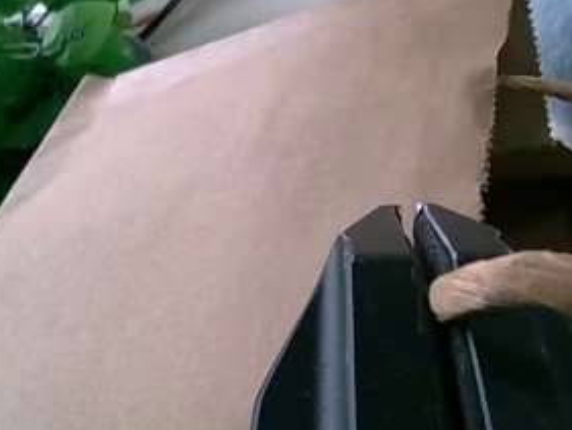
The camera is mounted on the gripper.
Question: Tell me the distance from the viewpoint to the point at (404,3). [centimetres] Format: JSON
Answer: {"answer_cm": 20.2}

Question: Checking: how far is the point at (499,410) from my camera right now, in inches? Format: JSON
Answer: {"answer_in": 2.4}

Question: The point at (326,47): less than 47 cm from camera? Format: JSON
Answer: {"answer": true}

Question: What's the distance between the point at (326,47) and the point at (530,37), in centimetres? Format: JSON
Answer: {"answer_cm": 5.1}

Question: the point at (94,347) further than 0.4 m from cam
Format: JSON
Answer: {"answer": false}

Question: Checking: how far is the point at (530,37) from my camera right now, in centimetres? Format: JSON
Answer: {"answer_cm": 17.4}

